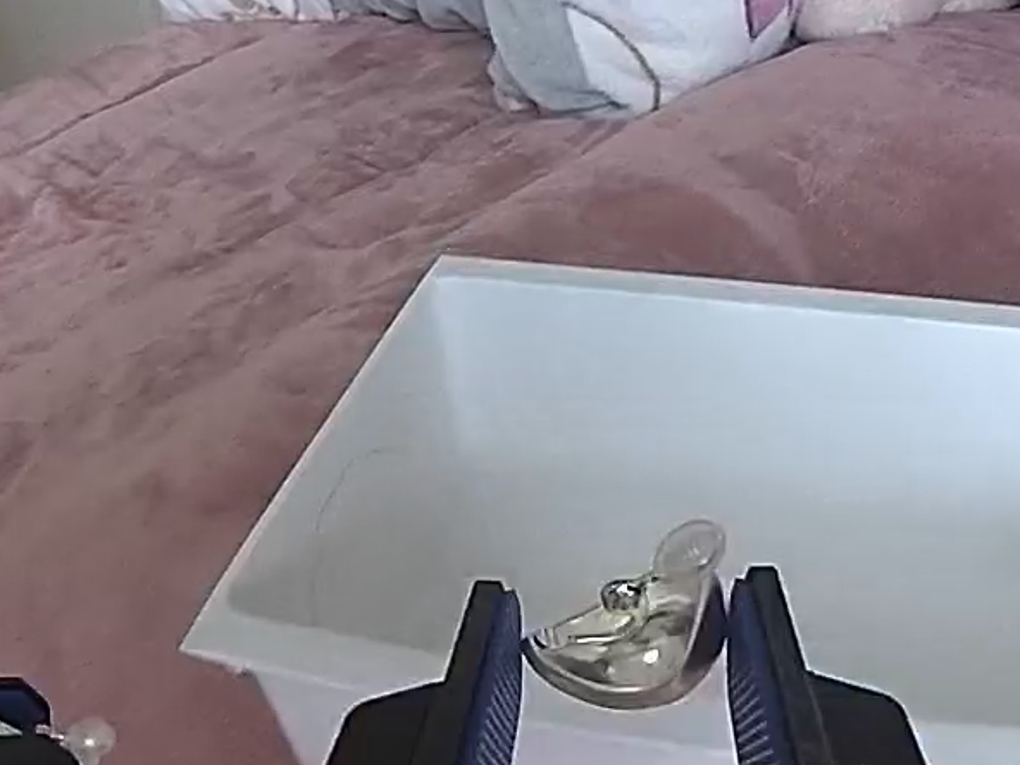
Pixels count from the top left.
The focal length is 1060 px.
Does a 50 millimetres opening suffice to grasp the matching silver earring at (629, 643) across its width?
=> yes
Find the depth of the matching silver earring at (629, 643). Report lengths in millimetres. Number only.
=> 125
